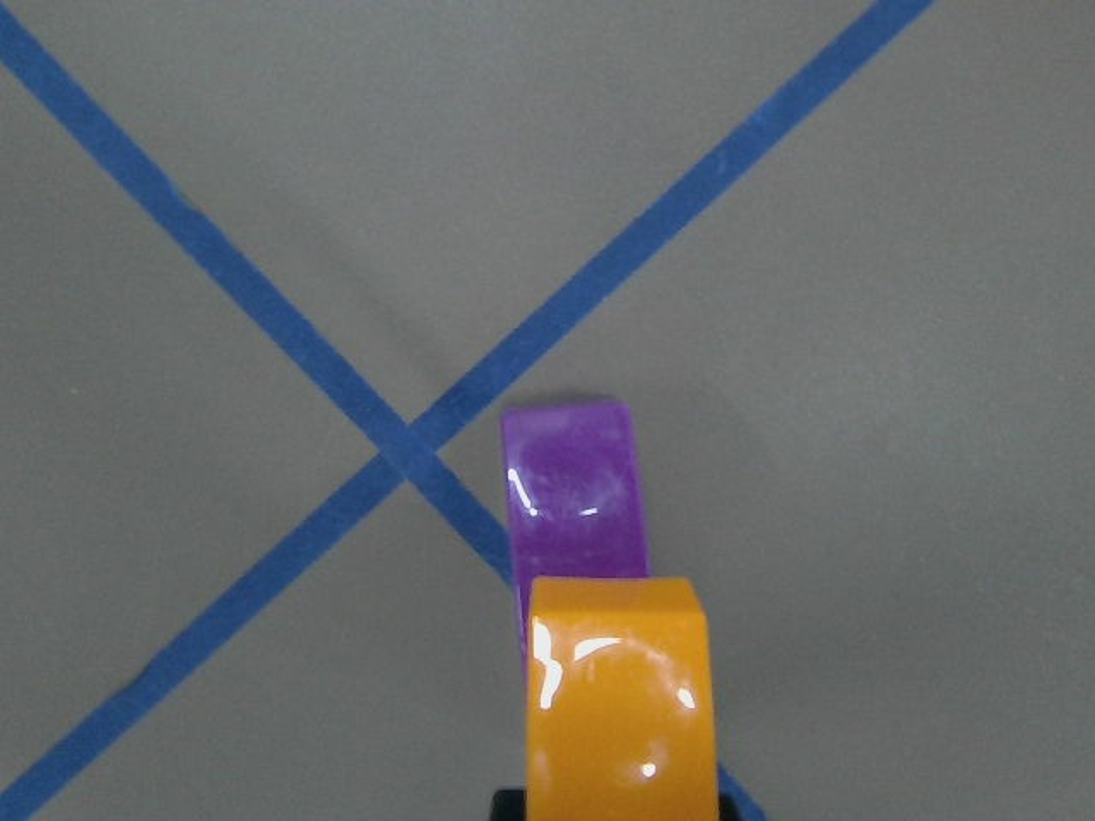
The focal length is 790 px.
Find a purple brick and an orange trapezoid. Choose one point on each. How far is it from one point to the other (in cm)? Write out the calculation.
Purple brick: at (575, 490), depth ≈ 18.4 cm
Orange trapezoid: at (616, 702), depth ≈ 13.7 cm
Offset across the image ≈ 3.2 cm
Depth offset = 18.4 - 13.7 = 4.7 cm
Straight-line distance = sqrt(offset across the image^2 + depth offset^2) = sqrt(3.2^2 + 4.7^2) = 5.7 cm
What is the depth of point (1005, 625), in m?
0.217
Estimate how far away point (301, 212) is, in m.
0.200
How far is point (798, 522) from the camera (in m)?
0.213
